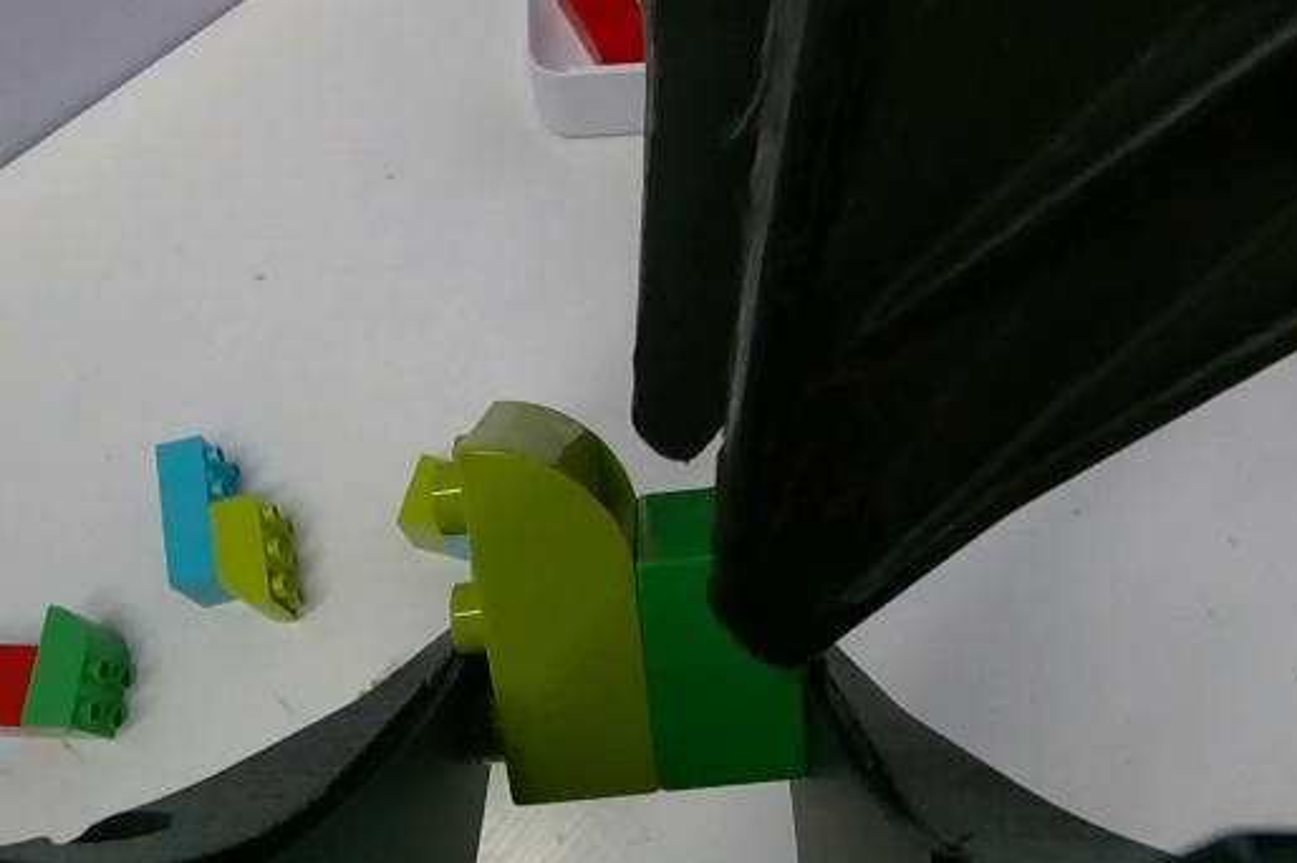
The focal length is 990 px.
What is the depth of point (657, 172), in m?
0.159
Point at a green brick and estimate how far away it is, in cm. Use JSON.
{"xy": [84, 662], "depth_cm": 37.6}
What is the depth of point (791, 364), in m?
0.091
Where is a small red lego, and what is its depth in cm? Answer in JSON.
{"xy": [599, 3], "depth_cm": 50.1}
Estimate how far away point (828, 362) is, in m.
0.091
